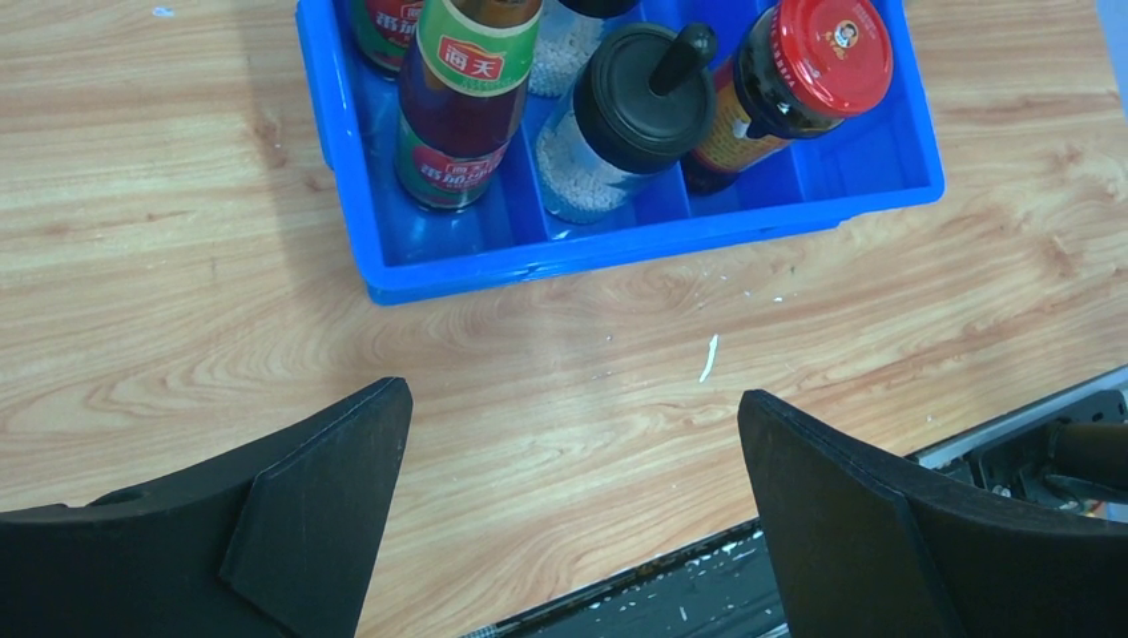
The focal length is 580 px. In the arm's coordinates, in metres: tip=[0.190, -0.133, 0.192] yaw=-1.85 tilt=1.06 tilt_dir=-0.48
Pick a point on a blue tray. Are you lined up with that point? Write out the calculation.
Blue tray: pixel (668, 225)
Spot straight below the gripper: (464, 402)
Gap right in the picture ≈ 0.081 m
Gap up in the picture ≈ 0.086 m
Picture right, in the arm's axes = (cos(yaw), sin(yaw)) = (cos(-1.85), sin(-1.85)) = (-0.276, -0.961)
Picture up, in the arm's axes = (-sin(yaw), cos(yaw)) = (0.961, -0.276)
Move = gap right × picture right + gap up × picture up = 0.081 × (-0.276, -0.961) + 0.086 × (0.961, -0.276) = (0.060, -0.102) m
Target = tip + move = (0.190, -0.133) + (0.060, -0.102) = (0.250, -0.235) m
Distance to move = √(0.060² + (-0.102)²) = 0.118 m
Lined up (within 0.02 m)? 0.118 ≥ 0.02, so no
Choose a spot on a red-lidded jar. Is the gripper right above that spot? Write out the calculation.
Red-lidded jar: pixel (805, 76)
Spot straight below the gripper: (464, 402)
Gap right in the picture ≈ 0.120 m
Gap up in the picture ≈ 0.141 m
Picture right, in the arm's axes = (cos(yaw), sin(yaw)) = (cos(-1.85), sin(-1.85)) = (-0.276, -0.961)
Picture up, in the arm's axes = (-sin(yaw), cos(yaw)) = (0.961, -0.276)
Move = gap right × picture right + gap up × picture up = 0.120 × (-0.276, -0.961) + 0.141 × (0.961, -0.276) = (0.102, -0.154) m
Target = tip + move = (0.190, -0.133) + (0.102, -0.154) = (0.292, -0.287) m
Distance to move = √(0.102² + (-0.154)²) = 0.185 m
Lined up (within 0.02 m)? 0.185 ≥ 0.02, so no
